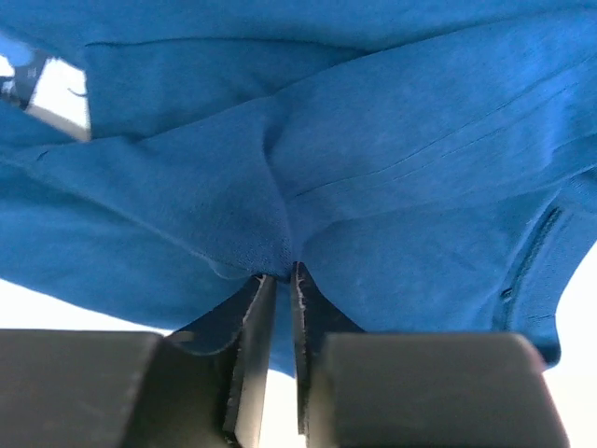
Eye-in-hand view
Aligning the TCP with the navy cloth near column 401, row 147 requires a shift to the right.
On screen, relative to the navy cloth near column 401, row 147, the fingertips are lower.
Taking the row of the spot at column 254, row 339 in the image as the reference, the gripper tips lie above it.
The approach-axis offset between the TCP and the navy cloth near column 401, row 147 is 25 mm.
